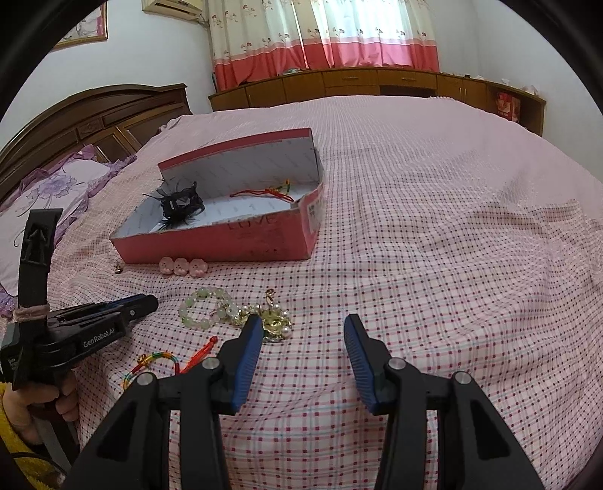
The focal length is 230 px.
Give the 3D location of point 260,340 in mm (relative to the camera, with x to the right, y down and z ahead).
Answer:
(-21, 40, 112)

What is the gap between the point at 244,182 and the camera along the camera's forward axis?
333mm

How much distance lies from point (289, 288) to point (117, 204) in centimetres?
57.0

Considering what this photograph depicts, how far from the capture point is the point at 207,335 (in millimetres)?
158

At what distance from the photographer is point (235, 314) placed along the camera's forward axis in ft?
0.56

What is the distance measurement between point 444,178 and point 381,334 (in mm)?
250

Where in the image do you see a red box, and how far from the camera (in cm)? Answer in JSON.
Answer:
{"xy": [225, 245], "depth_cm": 20.5}

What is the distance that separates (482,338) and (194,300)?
0.709 feet

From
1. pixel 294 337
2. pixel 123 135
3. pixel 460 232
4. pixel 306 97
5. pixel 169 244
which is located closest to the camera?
pixel 294 337

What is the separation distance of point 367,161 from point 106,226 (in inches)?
21.66

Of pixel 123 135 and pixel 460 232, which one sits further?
pixel 123 135

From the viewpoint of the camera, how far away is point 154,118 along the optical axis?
1043 mm

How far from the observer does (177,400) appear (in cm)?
6.1

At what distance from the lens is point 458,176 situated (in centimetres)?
26.1

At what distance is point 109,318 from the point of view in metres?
0.12

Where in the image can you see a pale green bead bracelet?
[203, 307]

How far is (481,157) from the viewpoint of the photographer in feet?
0.98

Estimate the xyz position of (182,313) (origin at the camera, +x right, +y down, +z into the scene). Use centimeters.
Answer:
(-10.3, 4.4, 17.7)

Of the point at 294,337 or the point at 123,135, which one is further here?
the point at 123,135
